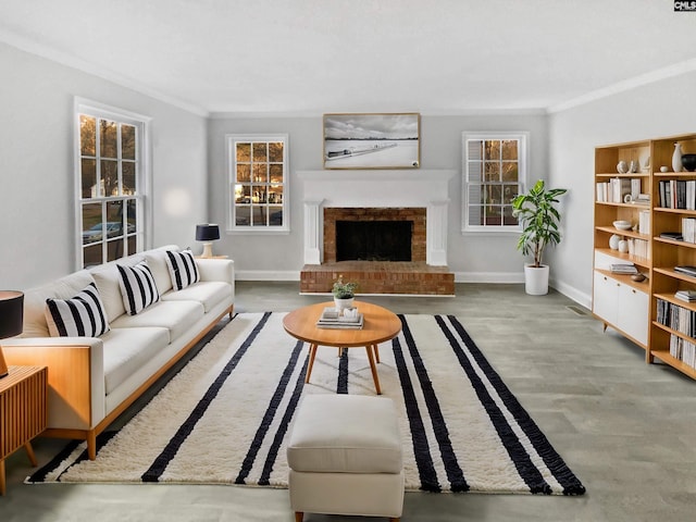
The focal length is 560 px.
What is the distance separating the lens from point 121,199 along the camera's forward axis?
5820 mm

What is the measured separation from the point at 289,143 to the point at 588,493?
680cm

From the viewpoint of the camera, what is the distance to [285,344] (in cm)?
527

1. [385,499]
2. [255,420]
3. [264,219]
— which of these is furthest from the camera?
[264,219]

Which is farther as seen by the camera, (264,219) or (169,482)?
(264,219)

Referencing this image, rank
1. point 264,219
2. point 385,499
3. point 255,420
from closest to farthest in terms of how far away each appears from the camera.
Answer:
point 385,499 < point 255,420 < point 264,219

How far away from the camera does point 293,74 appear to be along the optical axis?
558cm

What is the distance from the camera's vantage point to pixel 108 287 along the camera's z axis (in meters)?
4.53

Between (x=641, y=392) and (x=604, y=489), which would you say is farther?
(x=641, y=392)

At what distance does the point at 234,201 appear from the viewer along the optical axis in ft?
28.6

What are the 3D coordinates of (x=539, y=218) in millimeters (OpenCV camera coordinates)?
(2653, -594, 7680)

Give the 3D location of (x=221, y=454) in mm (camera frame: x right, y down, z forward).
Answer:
(-712, 1085, 3123)

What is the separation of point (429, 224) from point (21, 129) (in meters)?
5.59

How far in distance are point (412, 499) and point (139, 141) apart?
5.08 m

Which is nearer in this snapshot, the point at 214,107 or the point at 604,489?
the point at 604,489

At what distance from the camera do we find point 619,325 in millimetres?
5320

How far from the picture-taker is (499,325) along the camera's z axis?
6.09 m

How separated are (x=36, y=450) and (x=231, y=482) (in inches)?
48.6

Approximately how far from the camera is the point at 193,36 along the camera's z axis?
413cm

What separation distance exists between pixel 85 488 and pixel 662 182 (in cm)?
471

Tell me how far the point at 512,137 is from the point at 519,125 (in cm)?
19

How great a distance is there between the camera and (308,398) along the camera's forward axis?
9.70 feet

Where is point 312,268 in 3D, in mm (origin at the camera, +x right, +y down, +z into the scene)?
(-514, 103, 8086)
